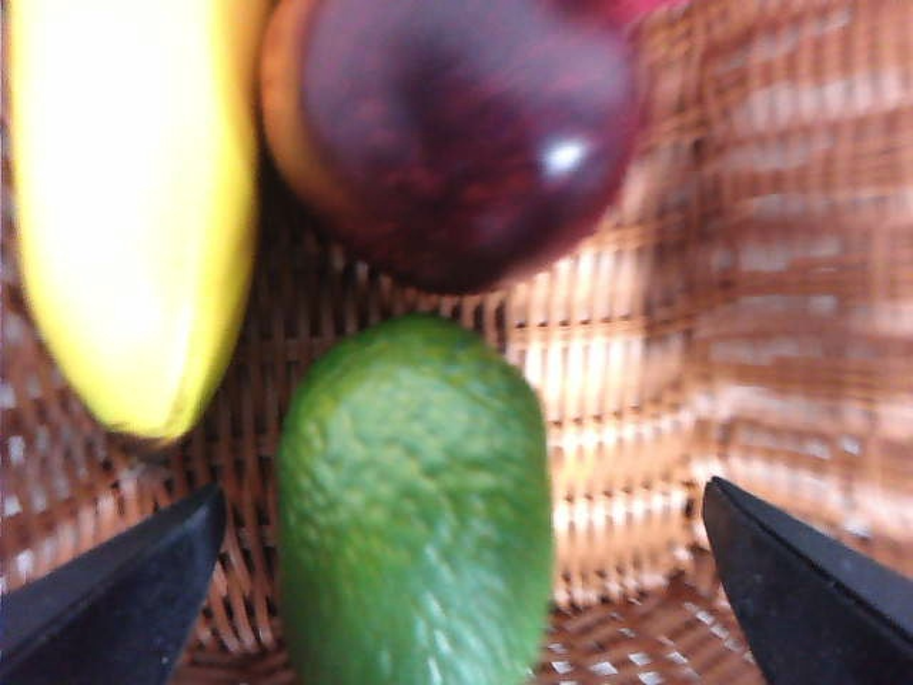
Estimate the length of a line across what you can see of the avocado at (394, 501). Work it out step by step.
Physical size ≈ 4.8 cm
Opposite edges: (278, 505), (549, 497)
Size in the image = √((549 − 278)² + (505 − 497)²) = 271 px
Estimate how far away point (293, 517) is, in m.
0.110
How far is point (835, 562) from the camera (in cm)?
8.8
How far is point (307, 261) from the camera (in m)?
0.147
